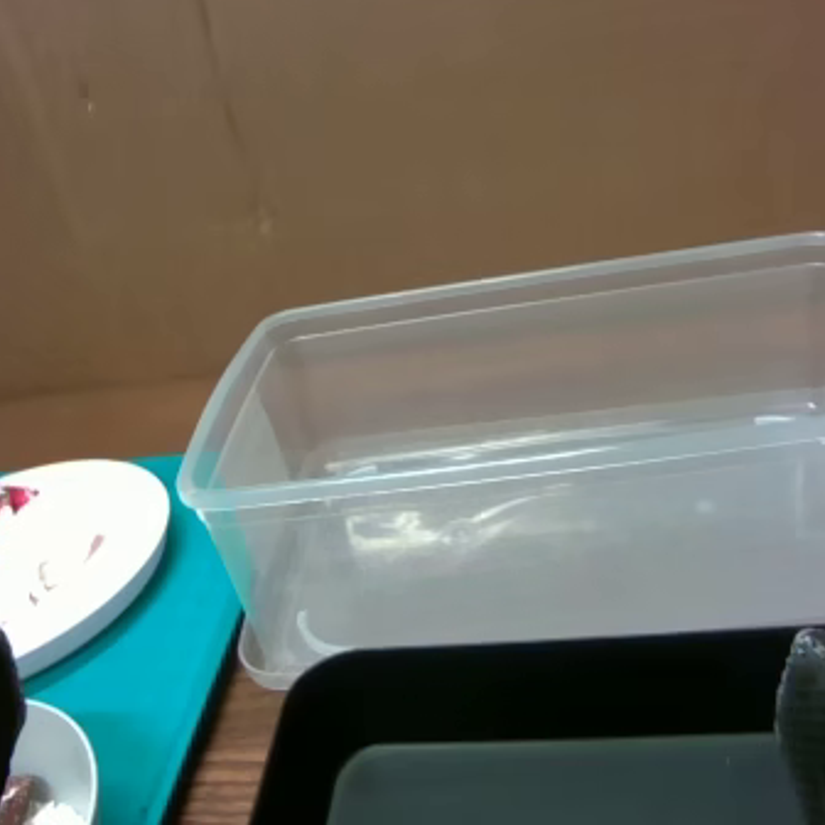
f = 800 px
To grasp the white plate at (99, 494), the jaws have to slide left.
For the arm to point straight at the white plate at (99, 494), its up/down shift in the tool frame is 191 millimetres down.
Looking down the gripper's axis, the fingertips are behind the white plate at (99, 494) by 334 millimetres.
